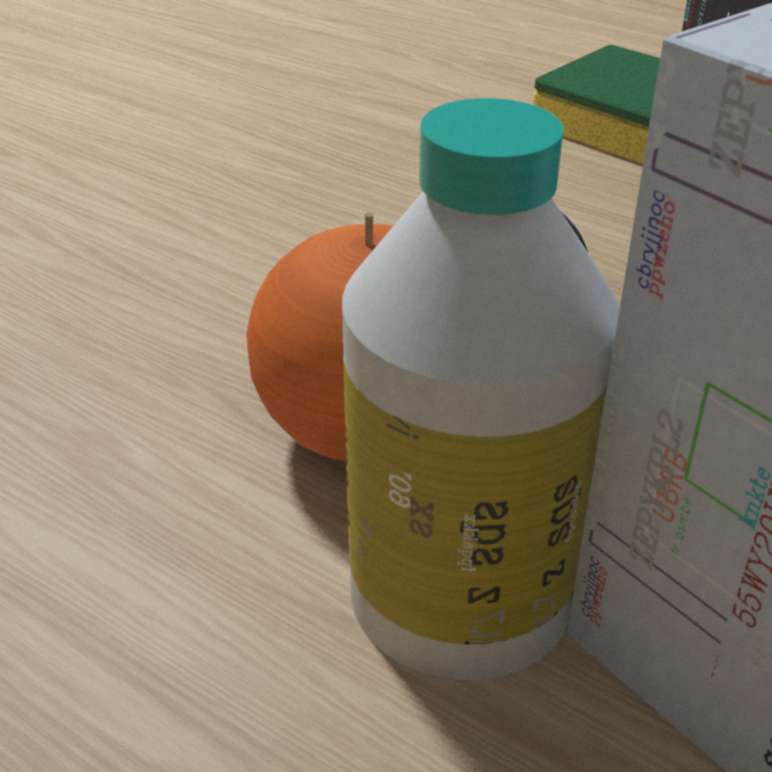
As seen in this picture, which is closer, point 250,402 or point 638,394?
point 638,394

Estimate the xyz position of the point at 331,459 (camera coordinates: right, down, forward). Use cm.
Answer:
(-1.8, 2.5, 35.4)

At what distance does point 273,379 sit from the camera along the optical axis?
1.048 ft

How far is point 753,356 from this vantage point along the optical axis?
20.4cm

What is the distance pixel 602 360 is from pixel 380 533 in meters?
0.071

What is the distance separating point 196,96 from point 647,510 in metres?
0.439

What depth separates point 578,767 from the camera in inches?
10.34

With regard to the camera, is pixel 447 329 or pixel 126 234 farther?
pixel 126 234

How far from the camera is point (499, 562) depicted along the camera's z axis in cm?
25.6

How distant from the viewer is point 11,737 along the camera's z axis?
0.883 feet

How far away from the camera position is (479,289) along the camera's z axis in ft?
0.727

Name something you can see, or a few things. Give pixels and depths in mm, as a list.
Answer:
- bottle (474, 401): 226 mm

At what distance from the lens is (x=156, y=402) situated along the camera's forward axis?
0.379 meters

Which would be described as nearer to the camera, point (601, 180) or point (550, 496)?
point (550, 496)

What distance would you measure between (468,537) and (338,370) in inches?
3.02

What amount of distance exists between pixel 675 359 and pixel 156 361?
0.230m

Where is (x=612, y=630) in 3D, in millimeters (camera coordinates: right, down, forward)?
(59, 64, 277)

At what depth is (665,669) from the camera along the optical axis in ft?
0.869
